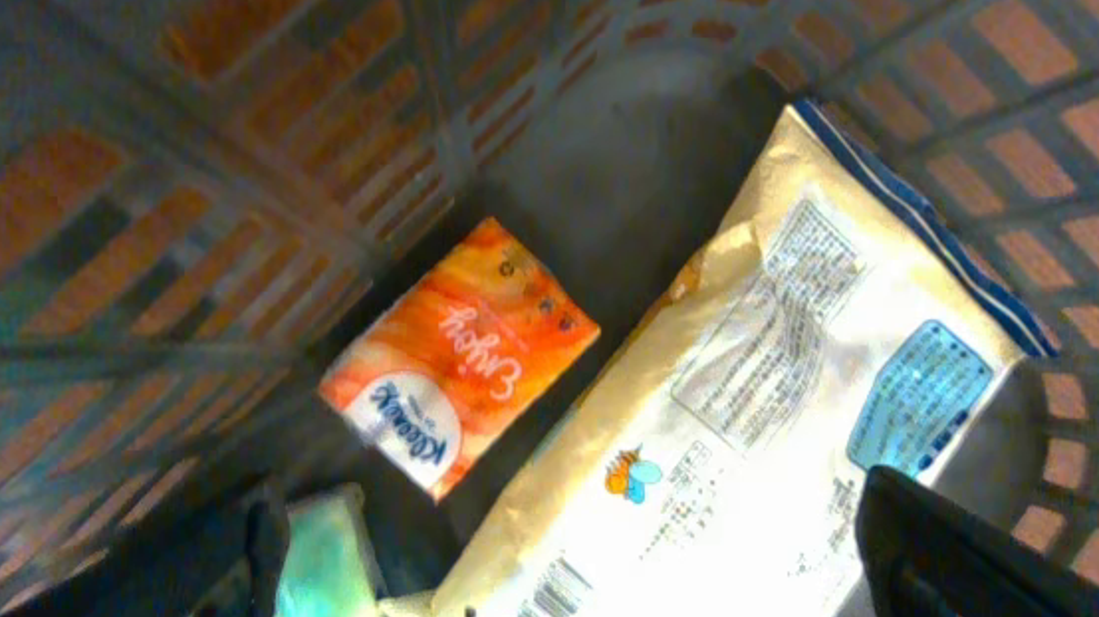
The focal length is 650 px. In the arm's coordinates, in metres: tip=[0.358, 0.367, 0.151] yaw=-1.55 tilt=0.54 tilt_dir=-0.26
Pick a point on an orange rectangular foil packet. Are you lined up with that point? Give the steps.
Orange rectangular foil packet: pixel (459, 383)
Going straight down, the gripper lands at: (510, 403)
Error right in the image ~ -0.015 m
Error up in the image ~ 0.006 m
Image right, in the arm's axes = (cos(yaw), sin(yaw)) = (cos(-1.55), sin(-1.55)) = (0.021, -1.000)
Image up, in the arm's axes = (-sin(yaw), cos(yaw)) = (1.000, 0.021)
Move = error right * image right + error up * image up = -0.015 * (0.021, -1.000) + 0.006 * (1.000, 0.021) = (0.006, 0.015) m
New position = tip + move = (0.358, 0.367) + (0.006, 0.015) = (0.364, 0.382) m
Distance to move = sqrt(0.006**2 + 0.015**2) = 0.016 m
Lined up (within 0.02 m)? 0.016 < 0.02, so yes
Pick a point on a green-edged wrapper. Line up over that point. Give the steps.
Green-edged wrapper: pixel (328, 544)
Going straight down, the gripper lands at: (510, 403)
Error right in the image ~ -0.052 m
Error up in the image ~ -0.041 m
Image right, in the arm's axes = (cos(yaw), sin(yaw)) = (cos(-1.55), sin(-1.55)) = (0.021, -1.000)
Image up, in the arm's axes = (-sin(yaw), cos(yaw)) = (1.000, 0.021)
Move = error right * image right + error up * image up = -0.052 * (0.021, -1.000) + (-0.041) * (1.000, 0.021) = (-0.042, 0.051) m
New position = tip + move = (0.358, 0.367) + (-0.042, 0.051) = (0.316, 0.418) m
Distance to move = sqrt((-0.042)**2 + 0.051**2) = 0.066 m
Already lined up (within 0.02 m)? 0.066 >= 0.02, so no
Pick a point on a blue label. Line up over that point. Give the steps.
Blue label: pixel (923, 397)
Going straight down, the gripper lands at: (510, 403)
Error right in the image ~ 0.141 m
Error up in the image ~ -0.002 m
Image right, in the arm's axes = (cos(yaw), sin(yaw)) = (cos(-1.55), sin(-1.55)) = (0.021, -1.000)
Image up, in the arm's axes = (-sin(yaw), cos(yaw)) = (1.000, 0.021)
Move = error right * image right + error up * image up = 0.141 * (0.021, -1.000) + (-0.002) * (1.000, 0.021) = (0.001, -0.141) m
New position = tip + move = (0.358, 0.367) + (0.001, -0.141) = (0.359, 0.226) m
Distance to move = sqrt(0.001**2 + (-0.141)**2) = 0.141 m
Already lined up (within 0.02 m)? 0.141 >= 0.02, so no
